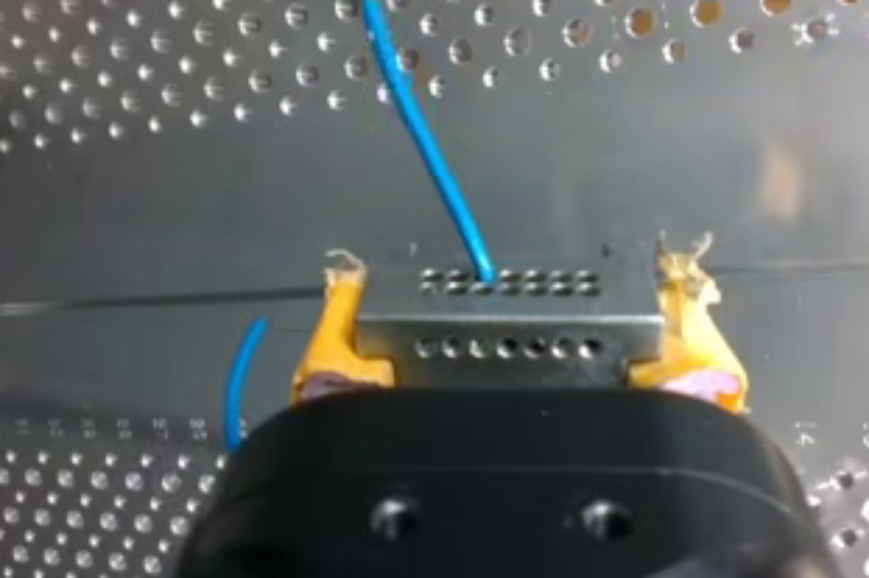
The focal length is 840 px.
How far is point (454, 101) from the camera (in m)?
0.29
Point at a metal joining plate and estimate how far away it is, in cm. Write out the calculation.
Position in the image: (551, 325)
Opposite edges: (358, 328), (660, 321)
Apparent span = √((660 - 358)² + (328 - 321)²) = 302 px
Real span ≈ 4.4 cm
Depth = focal length × real span / apparent span = 840 × 4.4 / 302 = 12.2 cm
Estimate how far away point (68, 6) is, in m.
0.34
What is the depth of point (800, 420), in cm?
27.7
